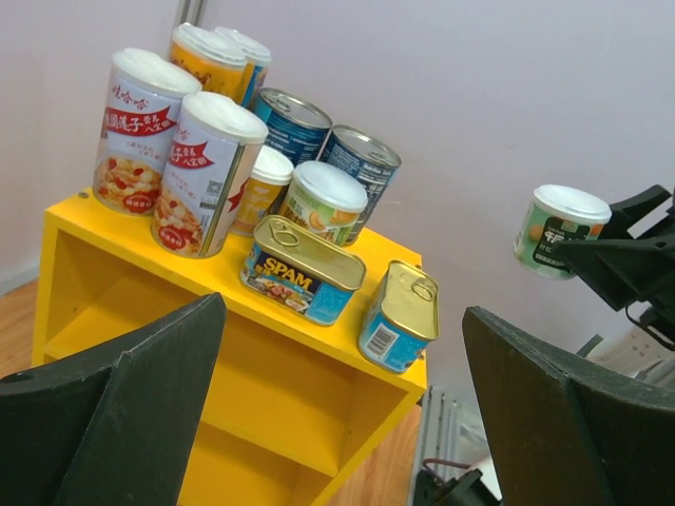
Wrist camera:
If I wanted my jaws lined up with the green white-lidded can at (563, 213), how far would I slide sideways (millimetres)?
Centering the tool tip on the green white-lidded can at (563, 213) calls for a sideways translation of 189 millimetres to the right.

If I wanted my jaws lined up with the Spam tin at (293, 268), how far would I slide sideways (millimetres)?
Centering the tool tip on the Spam tin at (293, 268) calls for a sideways translation of 43 millimetres to the left.

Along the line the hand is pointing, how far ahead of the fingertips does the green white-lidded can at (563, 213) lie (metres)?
In the pointing direction, the distance still to close between the jaws and the green white-lidded can at (563, 213) is 0.18 metres.

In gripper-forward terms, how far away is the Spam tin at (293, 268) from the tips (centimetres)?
Moving straight along its axis, the tool tip reaches the level of the Spam tin at (293, 268) after 13 centimetres.

